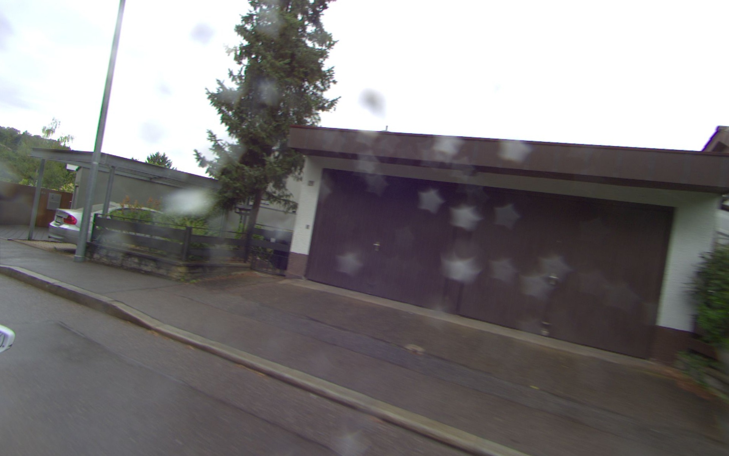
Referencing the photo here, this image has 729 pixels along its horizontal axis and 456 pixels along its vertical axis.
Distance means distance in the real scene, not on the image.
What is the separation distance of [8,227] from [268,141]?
15.4 metres

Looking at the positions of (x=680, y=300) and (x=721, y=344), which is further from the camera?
(x=680, y=300)

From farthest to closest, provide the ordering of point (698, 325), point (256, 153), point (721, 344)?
1. point (256, 153)
2. point (698, 325)
3. point (721, 344)

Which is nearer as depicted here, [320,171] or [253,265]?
[320,171]

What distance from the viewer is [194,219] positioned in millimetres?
8282

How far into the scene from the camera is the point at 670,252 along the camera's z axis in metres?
5.58

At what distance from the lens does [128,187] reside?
41.5 ft

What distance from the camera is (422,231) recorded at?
700 cm

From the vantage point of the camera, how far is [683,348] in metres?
5.51

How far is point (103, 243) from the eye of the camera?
384 inches

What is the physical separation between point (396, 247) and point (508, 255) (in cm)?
200

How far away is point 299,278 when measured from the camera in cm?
784

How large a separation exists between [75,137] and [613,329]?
6666cm

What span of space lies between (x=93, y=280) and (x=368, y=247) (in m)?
4.85

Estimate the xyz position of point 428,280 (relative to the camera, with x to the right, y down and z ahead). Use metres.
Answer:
(1.14, 0.75, 6.91)

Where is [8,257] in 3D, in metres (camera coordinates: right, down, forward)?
(-7.57, 0.40, 7.93)

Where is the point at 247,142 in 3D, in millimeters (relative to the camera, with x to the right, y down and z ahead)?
(-2560, -1986, 8108)

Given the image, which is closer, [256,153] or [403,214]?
[403,214]

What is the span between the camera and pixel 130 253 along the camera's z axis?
7.58 metres

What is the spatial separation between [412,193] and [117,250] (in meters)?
6.16

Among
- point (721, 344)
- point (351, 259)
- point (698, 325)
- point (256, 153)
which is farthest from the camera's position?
point (256, 153)

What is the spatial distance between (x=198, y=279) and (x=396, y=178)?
13.7 feet

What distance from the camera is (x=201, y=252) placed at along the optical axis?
7371mm
